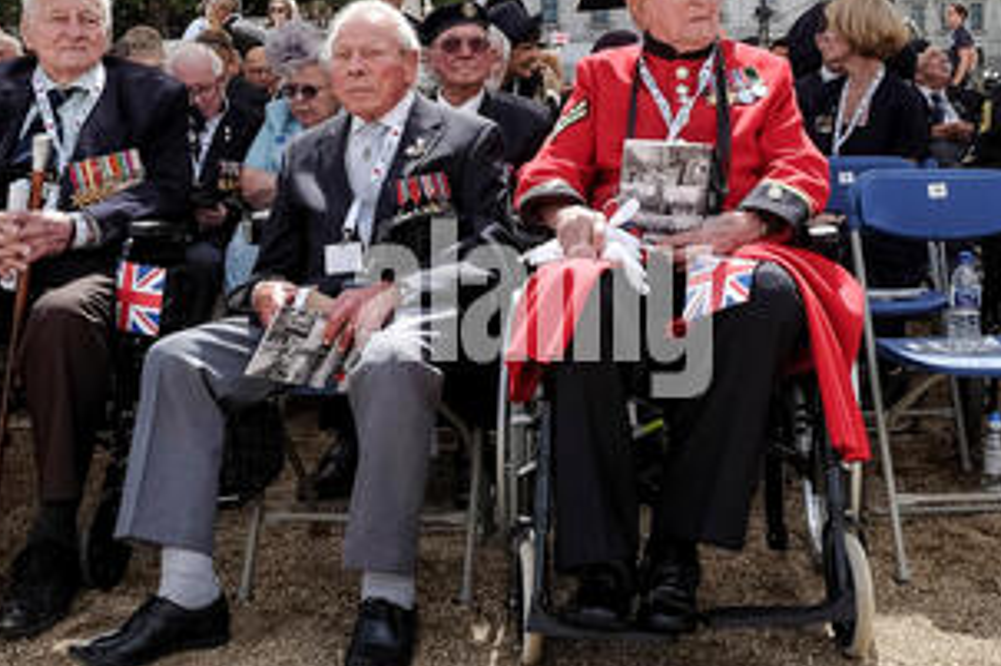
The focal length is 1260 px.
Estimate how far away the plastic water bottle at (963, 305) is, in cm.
449.2
